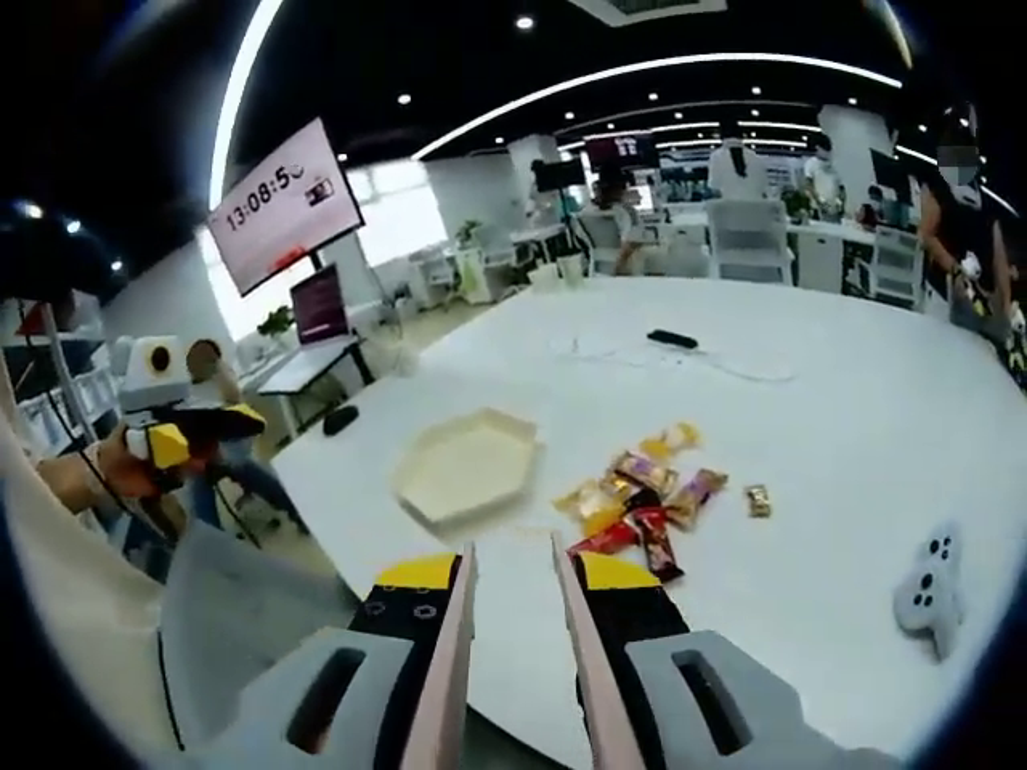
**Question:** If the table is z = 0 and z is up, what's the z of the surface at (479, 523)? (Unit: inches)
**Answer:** About 0.0 inches

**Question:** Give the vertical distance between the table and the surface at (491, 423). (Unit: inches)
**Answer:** About 0.6 inches

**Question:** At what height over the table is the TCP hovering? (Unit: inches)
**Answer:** About 7.9 inches

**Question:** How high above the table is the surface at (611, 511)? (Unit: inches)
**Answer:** About 0.6 inches

